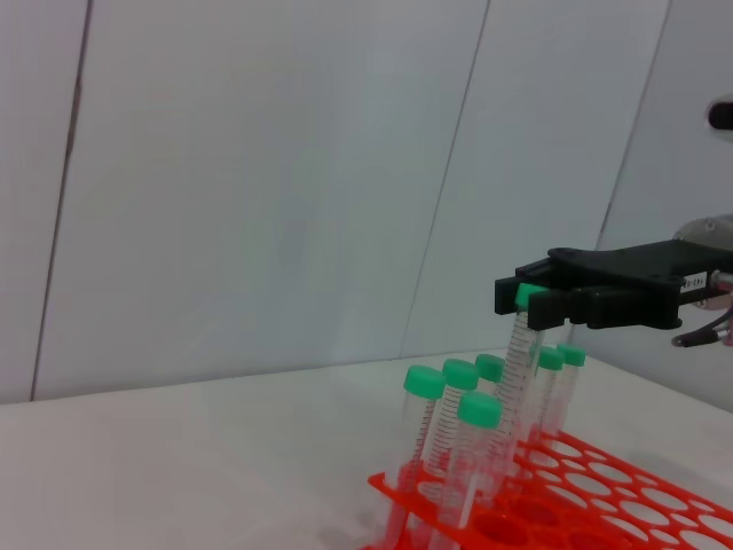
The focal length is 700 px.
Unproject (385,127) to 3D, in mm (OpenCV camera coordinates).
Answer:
(25, -140, 649)

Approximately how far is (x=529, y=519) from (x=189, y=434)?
9.26 inches

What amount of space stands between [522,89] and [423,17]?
0.19 meters

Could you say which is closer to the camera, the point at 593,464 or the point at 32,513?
the point at 32,513

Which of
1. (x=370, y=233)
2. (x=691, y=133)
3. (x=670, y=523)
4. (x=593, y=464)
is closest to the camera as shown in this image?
(x=670, y=523)

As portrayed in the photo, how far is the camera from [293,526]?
1.344 ft

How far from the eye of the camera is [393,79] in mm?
637

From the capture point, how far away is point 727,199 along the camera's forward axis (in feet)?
2.92

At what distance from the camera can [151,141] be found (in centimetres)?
49.7

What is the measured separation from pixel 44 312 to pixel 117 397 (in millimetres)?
81

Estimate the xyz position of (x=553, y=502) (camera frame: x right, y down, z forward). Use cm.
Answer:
(11.0, 12.7, 39.7)

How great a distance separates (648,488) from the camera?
0.45 m

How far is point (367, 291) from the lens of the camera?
2.317 ft

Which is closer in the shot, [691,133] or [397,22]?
[397,22]

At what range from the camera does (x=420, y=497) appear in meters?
0.37

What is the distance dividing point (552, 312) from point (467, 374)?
56mm

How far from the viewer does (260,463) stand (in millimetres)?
471

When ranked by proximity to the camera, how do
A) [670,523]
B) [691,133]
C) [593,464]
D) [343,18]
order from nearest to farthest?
1. [670,523]
2. [593,464]
3. [343,18]
4. [691,133]

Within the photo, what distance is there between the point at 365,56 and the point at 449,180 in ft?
0.60

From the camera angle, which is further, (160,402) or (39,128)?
(160,402)

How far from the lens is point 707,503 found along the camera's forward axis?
44.4 centimetres

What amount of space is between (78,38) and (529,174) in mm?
549

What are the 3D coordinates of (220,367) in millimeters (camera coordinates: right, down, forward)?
(-120, 78, 606)
